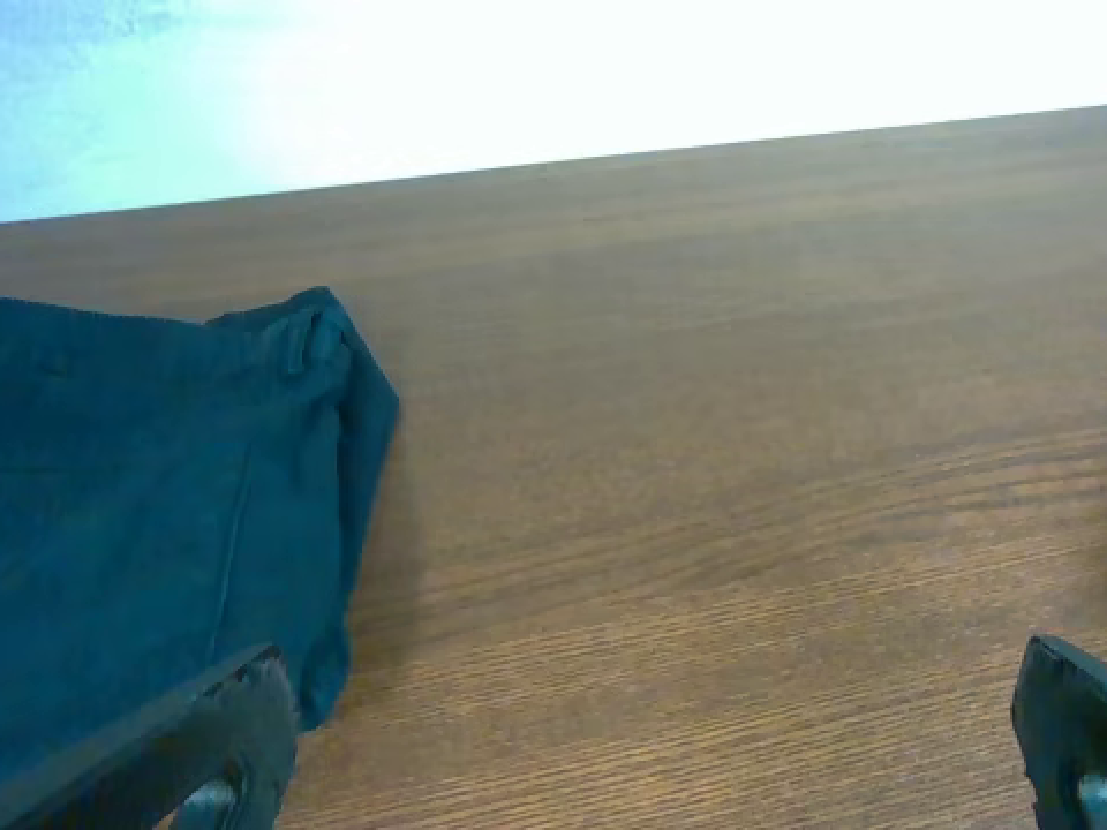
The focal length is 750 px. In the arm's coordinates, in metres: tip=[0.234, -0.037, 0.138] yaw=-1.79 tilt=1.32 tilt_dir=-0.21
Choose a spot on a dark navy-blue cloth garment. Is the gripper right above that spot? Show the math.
Dark navy-blue cloth garment: pixel (153, 450)
Spot straight below the gripper: below the image
Gap right in the image ≈ -0.198 m
Gap up in the image ≈ 0.160 m
Image right, in the arm's axes = (cos(yaw), sin(yaw)) = (cos(-1.79), sin(-1.79)) = (-0.217, -0.976)
Image up, in the arm's axes = (-sin(yaw), cos(yaw)) = (0.976, -0.217)
Move = gap right × image right + gap up × image up = -0.198 × (-0.217, -0.976) + 0.160 × (0.976, -0.217) = (0.199, 0.159) m
Target = tip + move = (0.234, -0.037) + (0.199, 0.159) = (0.433, 0.122) m
Distance to move = √(0.199² + 0.159²) = 0.255 m
Lined up (within 0.02 m)? 0.255 ≥ 0.02, so no
